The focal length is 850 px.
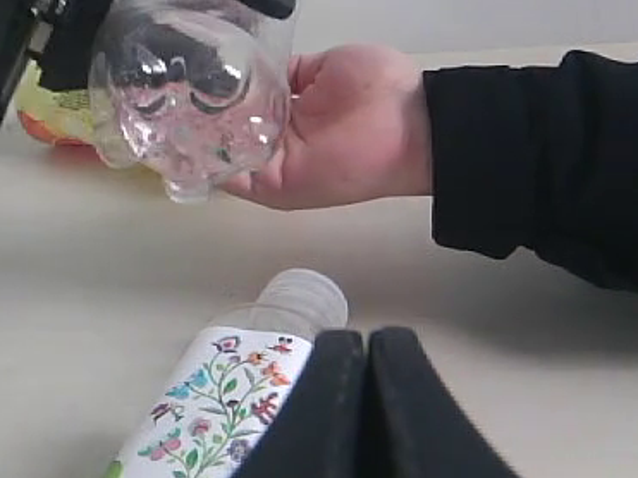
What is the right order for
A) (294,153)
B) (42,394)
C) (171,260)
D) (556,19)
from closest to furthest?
1. (294,153)
2. (42,394)
3. (171,260)
4. (556,19)

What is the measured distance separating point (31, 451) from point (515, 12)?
468mm

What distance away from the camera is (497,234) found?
35.3 cm

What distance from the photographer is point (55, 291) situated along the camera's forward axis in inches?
18.54

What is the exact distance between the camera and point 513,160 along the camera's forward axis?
1.104ft

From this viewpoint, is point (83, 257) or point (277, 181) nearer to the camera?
point (277, 181)

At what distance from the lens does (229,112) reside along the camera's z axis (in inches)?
10.91

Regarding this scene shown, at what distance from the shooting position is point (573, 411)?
0.364m

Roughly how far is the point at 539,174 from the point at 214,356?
0.146 m

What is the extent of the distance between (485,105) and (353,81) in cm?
5.7

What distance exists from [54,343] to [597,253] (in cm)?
26.6

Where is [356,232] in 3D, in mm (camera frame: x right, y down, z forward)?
(22, -3, 486)

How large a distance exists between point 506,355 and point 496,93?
12.4cm

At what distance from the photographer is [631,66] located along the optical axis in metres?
0.341

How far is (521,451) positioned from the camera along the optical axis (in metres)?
0.350

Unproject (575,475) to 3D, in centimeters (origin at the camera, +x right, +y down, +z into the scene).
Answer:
(10.0, 9.1, 33.8)

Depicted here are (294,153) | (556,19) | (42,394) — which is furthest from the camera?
(556,19)

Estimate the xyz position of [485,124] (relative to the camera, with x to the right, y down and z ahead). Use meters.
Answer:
(0.068, -0.046, 0.339)

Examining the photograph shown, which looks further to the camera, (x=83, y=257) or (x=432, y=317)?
(x=83, y=257)

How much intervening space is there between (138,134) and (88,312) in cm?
19.9

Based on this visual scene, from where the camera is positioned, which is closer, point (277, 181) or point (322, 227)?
point (277, 181)

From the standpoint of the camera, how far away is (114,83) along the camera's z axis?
0.271 meters

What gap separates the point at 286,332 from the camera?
1.087 ft
